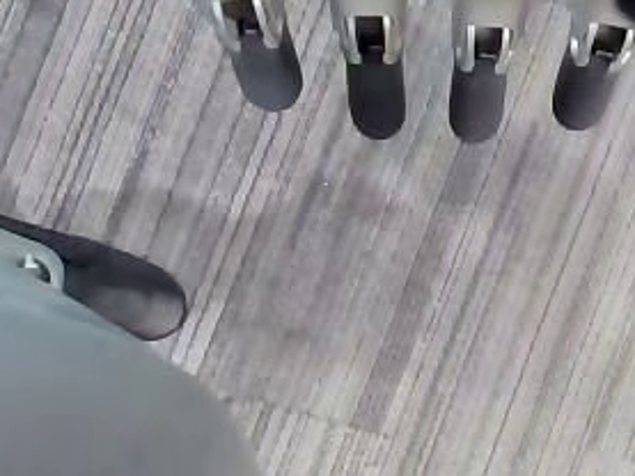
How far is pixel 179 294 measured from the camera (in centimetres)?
58.8

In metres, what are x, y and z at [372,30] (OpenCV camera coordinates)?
(0.013, -0.046, 0.164)

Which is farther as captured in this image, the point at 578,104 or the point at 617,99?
the point at 617,99

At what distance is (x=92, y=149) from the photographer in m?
0.570

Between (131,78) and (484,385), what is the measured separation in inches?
16.39

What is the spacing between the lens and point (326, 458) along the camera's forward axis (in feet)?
2.149

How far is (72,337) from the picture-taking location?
0.195 m

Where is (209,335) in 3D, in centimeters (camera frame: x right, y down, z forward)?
(-8.8, 8.3, 61.5)

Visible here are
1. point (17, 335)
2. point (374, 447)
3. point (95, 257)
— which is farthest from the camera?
point (374, 447)

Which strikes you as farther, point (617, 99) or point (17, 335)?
point (617, 99)

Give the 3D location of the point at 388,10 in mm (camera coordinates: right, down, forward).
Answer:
(16, -49, 157)

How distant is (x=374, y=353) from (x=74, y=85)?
1.063 feet

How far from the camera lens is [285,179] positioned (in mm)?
615

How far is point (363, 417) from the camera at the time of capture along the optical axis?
65.9cm

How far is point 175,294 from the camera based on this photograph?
0.584 m

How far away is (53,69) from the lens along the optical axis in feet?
1.849

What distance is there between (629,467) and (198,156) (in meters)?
0.571

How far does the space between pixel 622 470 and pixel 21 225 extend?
0.641m

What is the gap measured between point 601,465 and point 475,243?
30.5 centimetres

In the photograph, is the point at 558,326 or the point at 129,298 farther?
the point at 558,326

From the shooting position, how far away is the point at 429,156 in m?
0.644

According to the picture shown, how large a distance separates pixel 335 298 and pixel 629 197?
1.065 feet

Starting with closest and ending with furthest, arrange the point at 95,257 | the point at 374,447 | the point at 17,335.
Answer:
the point at 17,335, the point at 95,257, the point at 374,447
